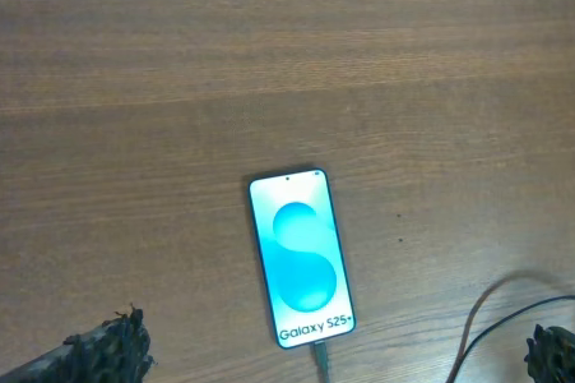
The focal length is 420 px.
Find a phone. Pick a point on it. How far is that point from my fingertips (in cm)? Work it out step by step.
Where the fingertips would meet: pixel (343, 345), depth ≈ 9.5 cm
Phone: pixel (291, 203), depth ≈ 38.6 cm
Ahead = object depth - fingertip depth = 38.6 - 9.5 = 29.1 cm
Right of the fingertips ≈ -5.1 cm
Down from the fingertips ≈ -2.9 cm
Total distance = √(ahead² + right² + down²) = √(29.1² + (-5.1)² + (-2.9)²) = 29.7 cm
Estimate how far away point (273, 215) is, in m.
0.382
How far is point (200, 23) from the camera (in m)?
0.390
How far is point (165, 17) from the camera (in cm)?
38.3
